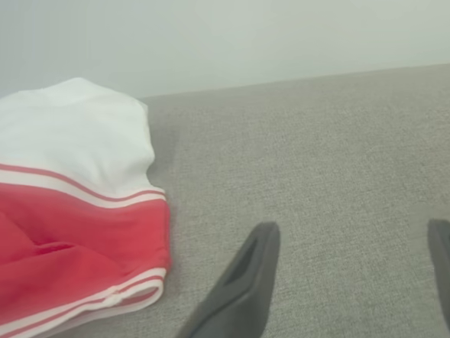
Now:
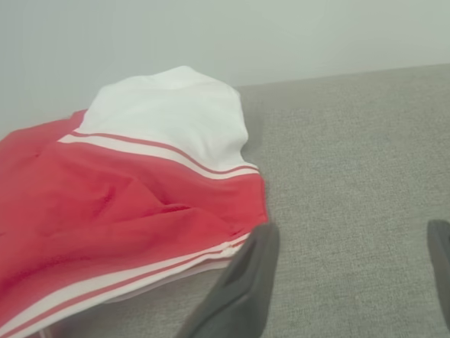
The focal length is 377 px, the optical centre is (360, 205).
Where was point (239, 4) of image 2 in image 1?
[161, 7]
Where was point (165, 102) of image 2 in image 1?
[53, 121]
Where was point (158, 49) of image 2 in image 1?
[72, 57]
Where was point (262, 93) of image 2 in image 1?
[179, 104]
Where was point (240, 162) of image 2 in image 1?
[143, 186]
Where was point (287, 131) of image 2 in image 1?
[203, 148]
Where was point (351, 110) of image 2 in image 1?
[277, 122]
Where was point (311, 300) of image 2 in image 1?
out of view
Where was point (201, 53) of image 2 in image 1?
[121, 61]
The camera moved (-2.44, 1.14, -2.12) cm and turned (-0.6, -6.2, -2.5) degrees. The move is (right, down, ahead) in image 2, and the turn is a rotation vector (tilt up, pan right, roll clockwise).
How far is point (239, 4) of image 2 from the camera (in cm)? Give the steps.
In image 1: (161, 7)
Lens distortion: too large to triangulate
Estimated depth ~ 52.2 cm
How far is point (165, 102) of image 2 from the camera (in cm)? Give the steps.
In image 1: (53, 121)
Lens distortion: too large to triangulate
Estimated depth ~ 27.6 cm
